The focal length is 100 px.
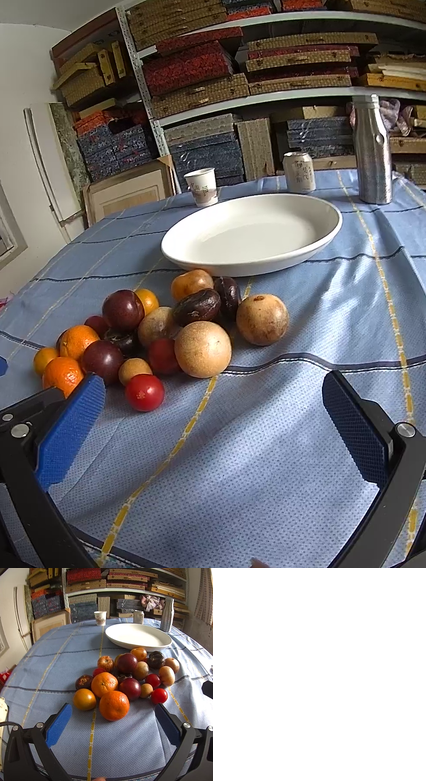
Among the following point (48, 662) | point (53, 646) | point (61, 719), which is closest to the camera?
point (61, 719)

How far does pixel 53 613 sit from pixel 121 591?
0.999 meters

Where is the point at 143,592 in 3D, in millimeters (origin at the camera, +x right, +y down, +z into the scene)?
(498, -1150, 986)

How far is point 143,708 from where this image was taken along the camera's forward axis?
0.494 feet

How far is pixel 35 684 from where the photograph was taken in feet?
0.681

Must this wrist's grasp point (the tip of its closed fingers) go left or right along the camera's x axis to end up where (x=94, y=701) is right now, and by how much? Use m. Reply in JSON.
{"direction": "left", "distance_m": 0.027}

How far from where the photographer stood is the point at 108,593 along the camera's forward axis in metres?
1.118

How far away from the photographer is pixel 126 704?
0.127 metres

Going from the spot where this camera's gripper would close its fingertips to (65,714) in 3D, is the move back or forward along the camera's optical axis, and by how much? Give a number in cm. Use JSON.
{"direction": "back", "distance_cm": 3.6}

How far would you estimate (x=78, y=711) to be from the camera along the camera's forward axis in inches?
6.15

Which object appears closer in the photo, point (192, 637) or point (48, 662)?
point (48, 662)

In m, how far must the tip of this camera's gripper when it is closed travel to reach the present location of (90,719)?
0.050

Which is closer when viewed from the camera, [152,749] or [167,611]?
[152,749]

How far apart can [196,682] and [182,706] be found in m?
0.109

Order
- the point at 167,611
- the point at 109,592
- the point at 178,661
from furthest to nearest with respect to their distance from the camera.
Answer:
the point at 109,592 → the point at 167,611 → the point at 178,661

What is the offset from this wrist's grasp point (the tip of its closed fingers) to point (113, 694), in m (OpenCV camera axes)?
(0.002, -0.010, 0.001)

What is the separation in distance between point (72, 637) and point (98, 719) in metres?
0.390

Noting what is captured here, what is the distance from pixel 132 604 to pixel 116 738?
1.528 m

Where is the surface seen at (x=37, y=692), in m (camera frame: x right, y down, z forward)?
(-0.161, 0.040, 0.190)

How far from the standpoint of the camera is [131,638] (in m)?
0.356

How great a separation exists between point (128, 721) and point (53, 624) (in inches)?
58.18

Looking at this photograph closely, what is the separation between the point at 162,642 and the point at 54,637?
50.6cm

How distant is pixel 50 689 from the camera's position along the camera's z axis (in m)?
0.196

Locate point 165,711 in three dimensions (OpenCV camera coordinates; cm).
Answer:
(5.7, 3.6, 8.1)

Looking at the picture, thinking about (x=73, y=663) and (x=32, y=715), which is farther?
(x=73, y=663)

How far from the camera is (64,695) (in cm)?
18.4

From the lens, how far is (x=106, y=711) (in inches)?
4.89
